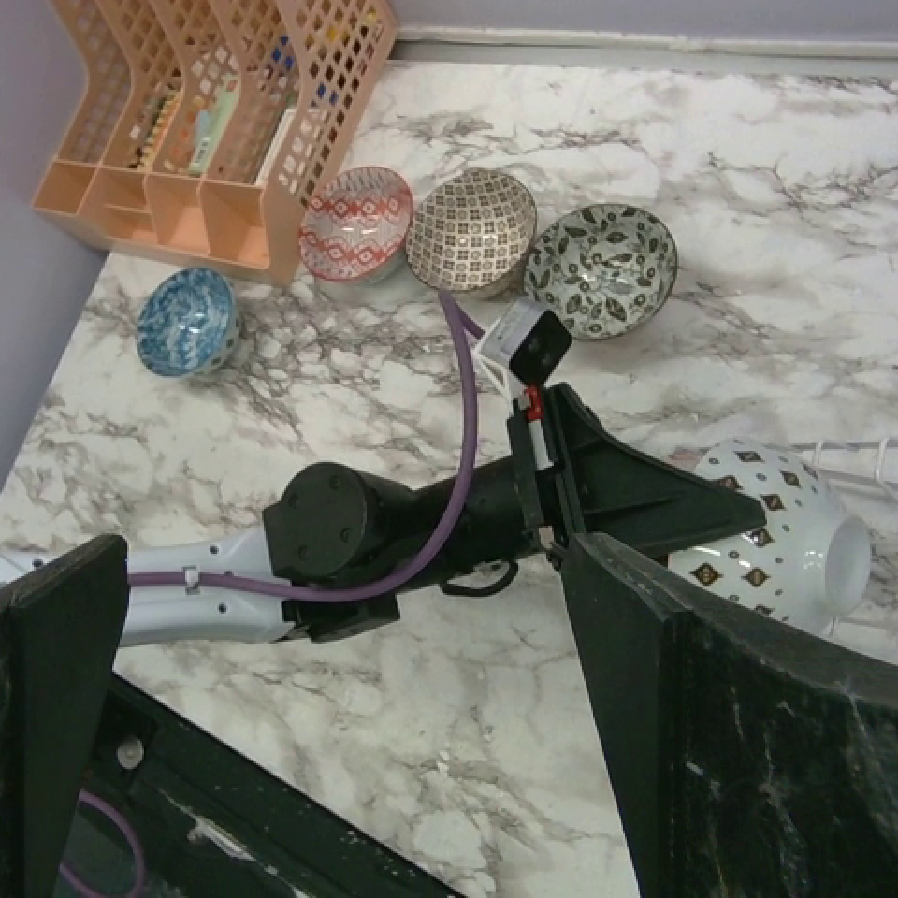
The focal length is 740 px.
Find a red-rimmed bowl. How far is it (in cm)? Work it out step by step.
Pixel: (358, 219)
Opposite edges: (353, 280), (359, 166)
Span in the image = sqrt((359 - 353)^2 + (280 - 166)^2) = 114 px
Real span: about 10.8 cm
Distance from the camera = focal length * real span / span in the image = 740 * 10.8 / 114 = 70.1 cm
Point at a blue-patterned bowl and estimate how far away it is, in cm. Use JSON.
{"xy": [186, 335], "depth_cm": 78.0}
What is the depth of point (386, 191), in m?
0.698
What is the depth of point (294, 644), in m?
0.653
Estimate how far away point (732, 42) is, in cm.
63.0
